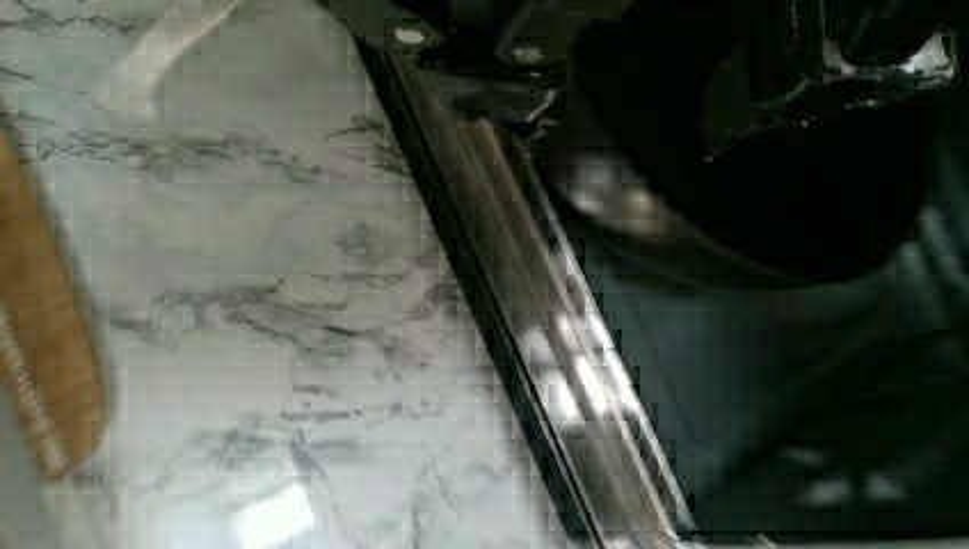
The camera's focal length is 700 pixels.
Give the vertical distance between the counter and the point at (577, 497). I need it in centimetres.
~3.1 centimetres
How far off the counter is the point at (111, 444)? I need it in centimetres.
~0.0 centimetres
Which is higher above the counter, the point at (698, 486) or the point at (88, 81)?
the point at (698, 486)
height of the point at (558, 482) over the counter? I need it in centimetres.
~2.9 centimetres
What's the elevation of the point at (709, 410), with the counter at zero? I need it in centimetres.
~2.9 centimetres
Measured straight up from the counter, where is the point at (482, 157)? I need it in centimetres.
~4.3 centimetres
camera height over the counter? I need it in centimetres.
~24.3 centimetres
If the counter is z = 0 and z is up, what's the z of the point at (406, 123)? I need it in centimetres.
~3.6 centimetres
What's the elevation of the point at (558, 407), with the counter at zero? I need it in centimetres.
~3.6 centimetres
